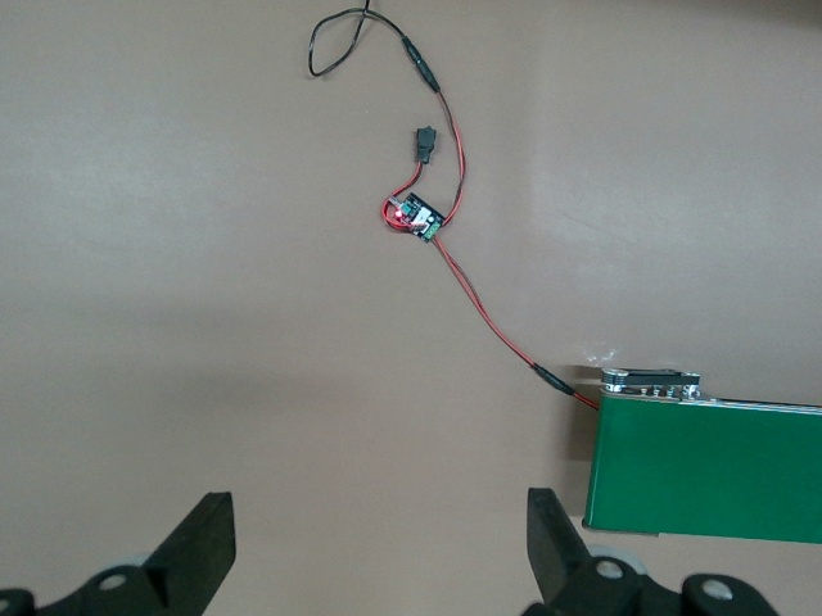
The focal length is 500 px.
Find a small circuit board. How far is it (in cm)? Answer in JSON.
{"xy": [418, 214], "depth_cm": 55.5}
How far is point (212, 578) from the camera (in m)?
0.13
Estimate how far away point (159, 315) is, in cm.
57.3
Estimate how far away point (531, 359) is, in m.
0.59
